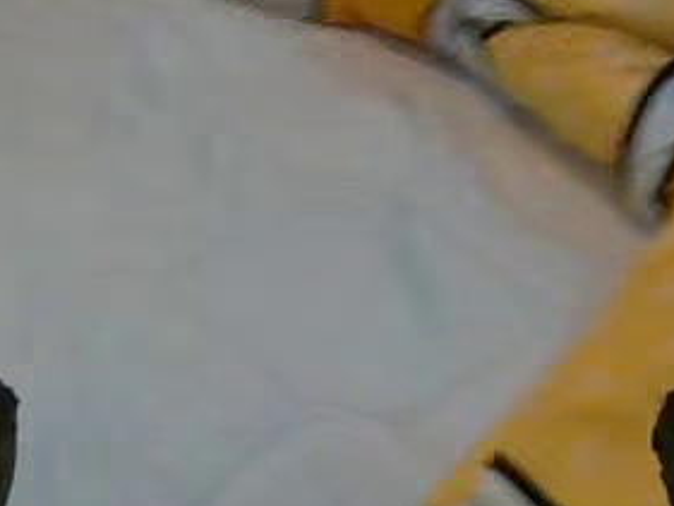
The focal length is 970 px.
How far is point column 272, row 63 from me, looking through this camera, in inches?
around 21.2 inches
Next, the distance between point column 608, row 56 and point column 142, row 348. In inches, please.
around 8.8 inches
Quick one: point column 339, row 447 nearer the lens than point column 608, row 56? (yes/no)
yes
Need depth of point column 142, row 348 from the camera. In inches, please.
around 14.6 inches
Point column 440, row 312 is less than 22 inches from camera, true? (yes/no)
yes
